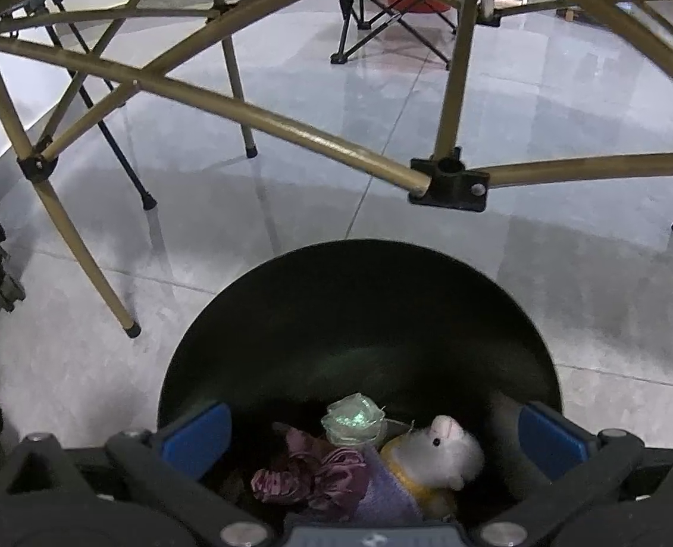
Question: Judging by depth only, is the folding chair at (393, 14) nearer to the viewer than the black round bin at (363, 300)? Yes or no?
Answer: No.

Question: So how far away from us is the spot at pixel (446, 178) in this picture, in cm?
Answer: It's roughly 25 centimeters from the lens.

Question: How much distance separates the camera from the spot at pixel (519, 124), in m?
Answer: Roughly 0.86 meters.

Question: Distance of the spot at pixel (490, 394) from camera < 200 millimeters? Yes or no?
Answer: No.

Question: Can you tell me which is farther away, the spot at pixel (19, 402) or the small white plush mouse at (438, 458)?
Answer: The spot at pixel (19, 402).

